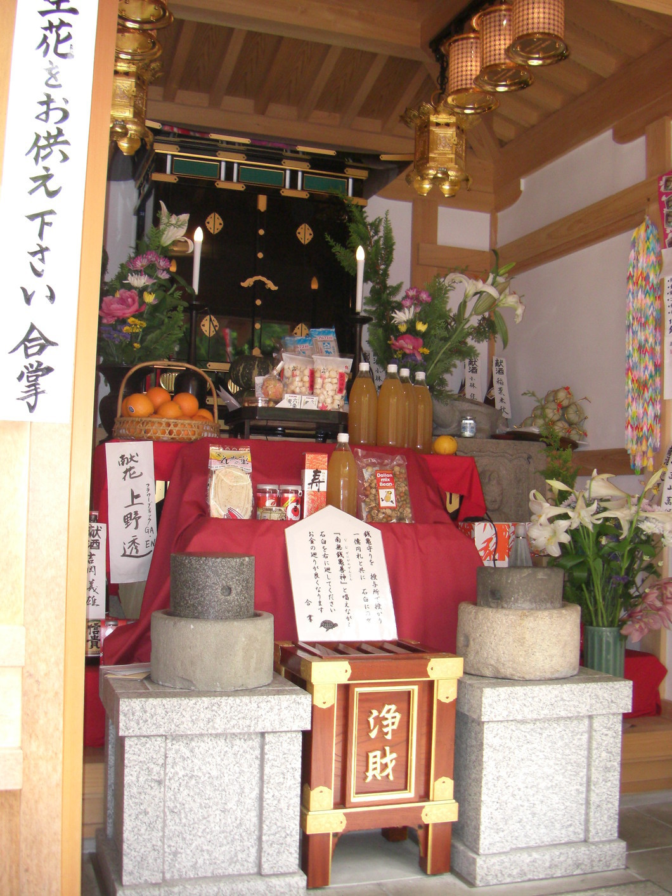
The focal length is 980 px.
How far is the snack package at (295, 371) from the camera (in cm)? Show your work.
Edge pixels: (297, 355), (297, 394)
Actual size ≈ 13.8 cm
Size in the image = 394 − 355 = 39 px
Distance from the camera = focal length × actual size / size in the image = 980 × 13.8 / 39 = 346.8 cm
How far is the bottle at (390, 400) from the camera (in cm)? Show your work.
Edge pixels: (390, 364), (390, 446)
Actual size ≈ 27.8 cm
Size in the image = 446 − 364 = 82 px
Distance from the camera = focal length × actual size / size in the image = 980 × 27.8 / 82 = 332.2 cm
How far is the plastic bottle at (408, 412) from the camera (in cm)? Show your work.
Edge pixels: (406, 367), (412, 448)
Actual size ≈ 27.9 cm
Size in the image = √((412 − 406)² + (448 − 367)²) = 81 px
Distance from the camera = focal length × actual size / size in the image = 980 × 27.9 / 81 = 337.6 cm
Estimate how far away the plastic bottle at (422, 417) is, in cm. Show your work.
Edge pixels: (422, 371), (425, 453)
Actual size ≈ 29.9 cm
Size in the image = √((425 − 422)² + (453 − 371)²) = 82 px
Distance from the camera = focal length × actual size / size in the image = 980 × 29.9 / 82 = 357.3 cm
